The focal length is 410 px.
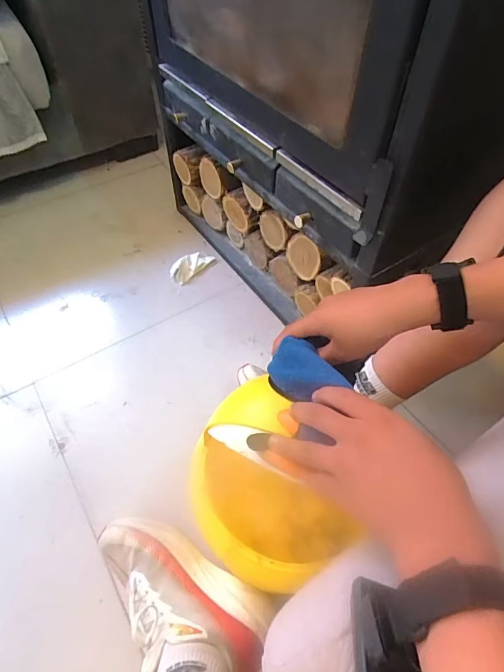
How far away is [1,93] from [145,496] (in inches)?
36.77

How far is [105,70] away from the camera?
1127 millimetres

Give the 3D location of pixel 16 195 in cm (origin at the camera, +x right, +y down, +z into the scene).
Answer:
(-65.1, -39.0, 112.8)

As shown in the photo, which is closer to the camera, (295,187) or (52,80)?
(295,187)

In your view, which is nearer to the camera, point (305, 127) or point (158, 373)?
point (305, 127)

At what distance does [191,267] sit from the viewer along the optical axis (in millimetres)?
1022

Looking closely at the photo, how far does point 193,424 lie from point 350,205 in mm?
489

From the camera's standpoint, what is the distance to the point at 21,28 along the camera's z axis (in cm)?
94.1

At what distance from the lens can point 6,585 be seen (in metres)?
0.619

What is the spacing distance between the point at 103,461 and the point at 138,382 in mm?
170

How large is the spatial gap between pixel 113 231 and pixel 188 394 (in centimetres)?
55.2

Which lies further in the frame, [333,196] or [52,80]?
[52,80]

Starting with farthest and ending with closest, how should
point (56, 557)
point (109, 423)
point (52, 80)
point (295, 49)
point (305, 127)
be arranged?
point (52, 80) → point (109, 423) → point (56, 557) → point (305, 127) → point (295, 49)

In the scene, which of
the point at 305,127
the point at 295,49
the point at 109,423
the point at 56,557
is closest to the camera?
the point at 295,49

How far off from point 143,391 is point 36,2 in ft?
3.008

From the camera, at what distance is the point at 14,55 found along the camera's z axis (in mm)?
910

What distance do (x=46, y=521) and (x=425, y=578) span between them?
64.7 centimetres

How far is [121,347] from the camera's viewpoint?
0.889 metres

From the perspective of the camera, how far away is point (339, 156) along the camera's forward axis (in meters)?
0.546

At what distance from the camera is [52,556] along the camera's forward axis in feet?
2.110

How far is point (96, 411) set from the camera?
78.7 cm

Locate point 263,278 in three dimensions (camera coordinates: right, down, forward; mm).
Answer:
(28, -138, 980)

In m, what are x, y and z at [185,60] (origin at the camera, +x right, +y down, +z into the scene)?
(-0.122, -0.507, 0.751)
